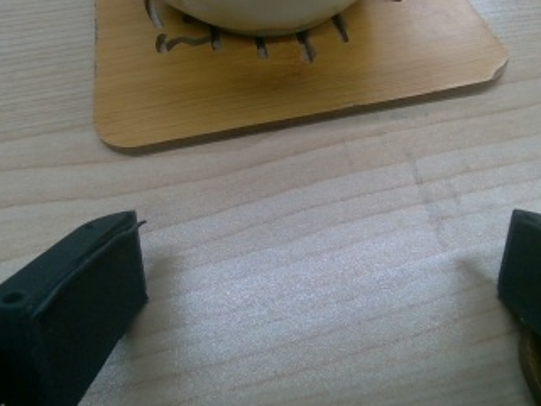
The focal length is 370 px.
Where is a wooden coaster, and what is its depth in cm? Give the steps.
Location: (296, 93)
Opposite edges: (95, 74), (494, 74)
Apparent size = 494 - 95 = 399 px
Actual size ≈ 13.8 cm
Distance = focal length × actual size / apparent size = 370 × 13.8 / 399 = 12.8 cm
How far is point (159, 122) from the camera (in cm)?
11.8
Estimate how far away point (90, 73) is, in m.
0.13
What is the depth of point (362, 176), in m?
0.11
